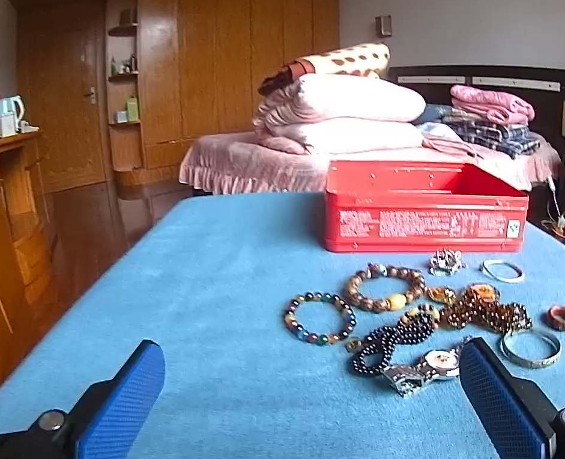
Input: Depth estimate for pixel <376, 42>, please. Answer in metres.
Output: about 3.450 m
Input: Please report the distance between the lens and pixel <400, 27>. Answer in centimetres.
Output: about 312.2 cm
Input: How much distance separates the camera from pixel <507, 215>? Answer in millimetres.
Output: about 370 mm
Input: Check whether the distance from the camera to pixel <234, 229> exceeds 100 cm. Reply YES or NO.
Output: NO
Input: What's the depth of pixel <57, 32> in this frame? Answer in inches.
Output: about 116.0 in
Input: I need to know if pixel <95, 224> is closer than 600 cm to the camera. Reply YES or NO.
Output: YES
